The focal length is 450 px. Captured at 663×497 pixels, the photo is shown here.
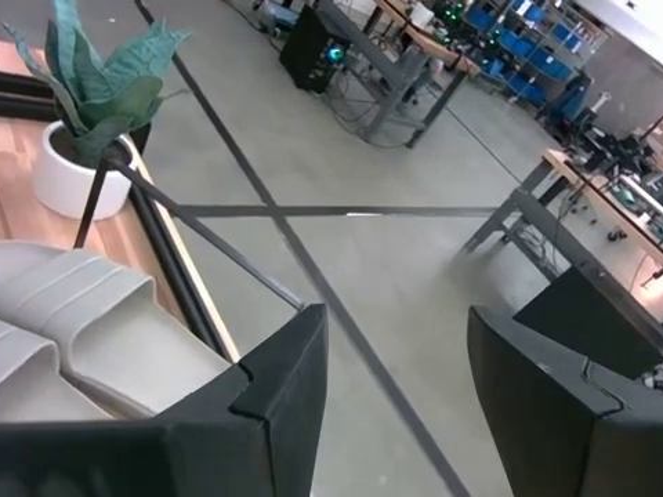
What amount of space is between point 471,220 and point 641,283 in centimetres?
123.5

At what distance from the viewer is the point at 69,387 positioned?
13.54 inches

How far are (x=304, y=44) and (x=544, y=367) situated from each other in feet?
12.462

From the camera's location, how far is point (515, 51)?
183.59 inches

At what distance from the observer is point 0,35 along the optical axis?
2189 millimetres

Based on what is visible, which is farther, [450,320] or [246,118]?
[246,118]

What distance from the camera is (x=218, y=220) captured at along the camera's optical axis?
6.663 ft

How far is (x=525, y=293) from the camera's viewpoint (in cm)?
304.2

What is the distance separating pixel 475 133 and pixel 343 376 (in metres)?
4.182

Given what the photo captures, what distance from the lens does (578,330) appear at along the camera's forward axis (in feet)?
7.443

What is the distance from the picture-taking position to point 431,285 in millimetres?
2518

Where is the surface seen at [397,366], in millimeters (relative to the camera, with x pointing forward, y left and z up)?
(1930, -285, -508)

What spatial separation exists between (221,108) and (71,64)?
2.382 metres

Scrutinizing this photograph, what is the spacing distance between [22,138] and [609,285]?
262.3 cm

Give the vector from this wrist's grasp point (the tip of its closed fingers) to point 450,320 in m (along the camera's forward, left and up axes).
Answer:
(2.260, -0.621, -0.368)

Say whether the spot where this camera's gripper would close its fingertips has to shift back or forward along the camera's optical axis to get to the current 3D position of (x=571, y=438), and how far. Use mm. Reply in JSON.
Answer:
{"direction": "back", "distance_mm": 44}

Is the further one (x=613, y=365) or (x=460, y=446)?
(x=613, y=365)

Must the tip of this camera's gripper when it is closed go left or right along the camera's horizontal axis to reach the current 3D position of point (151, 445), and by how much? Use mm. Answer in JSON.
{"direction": "left", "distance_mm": 33}

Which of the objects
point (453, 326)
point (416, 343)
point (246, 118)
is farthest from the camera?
point (246, 118)

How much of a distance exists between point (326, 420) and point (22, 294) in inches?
53.79

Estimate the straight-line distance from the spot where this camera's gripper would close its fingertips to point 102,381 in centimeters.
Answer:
33.2

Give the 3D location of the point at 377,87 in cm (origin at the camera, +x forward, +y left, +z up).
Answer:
(356.2, -37.4, 128.1)

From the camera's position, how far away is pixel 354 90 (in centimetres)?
368.2

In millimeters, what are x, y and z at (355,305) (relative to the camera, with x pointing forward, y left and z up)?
(2078, -115, -263)

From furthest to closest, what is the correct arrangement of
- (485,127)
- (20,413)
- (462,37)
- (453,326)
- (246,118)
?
(485,127) → (462,37) → (246,118) → (453,326) → (20,413)

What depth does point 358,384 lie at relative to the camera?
1761 mm

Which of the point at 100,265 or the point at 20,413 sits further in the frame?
the point at 100,265
